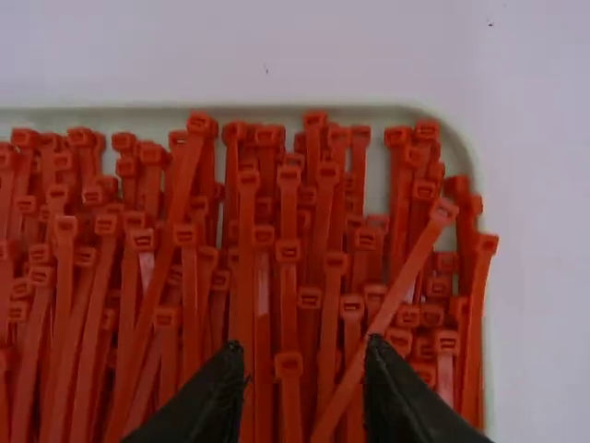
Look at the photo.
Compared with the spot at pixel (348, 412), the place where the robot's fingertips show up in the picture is higher.
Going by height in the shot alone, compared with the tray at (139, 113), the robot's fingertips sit lower.
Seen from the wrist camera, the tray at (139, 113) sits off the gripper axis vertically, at 1.9 inches up.
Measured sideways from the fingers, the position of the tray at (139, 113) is 2.9 inches left.
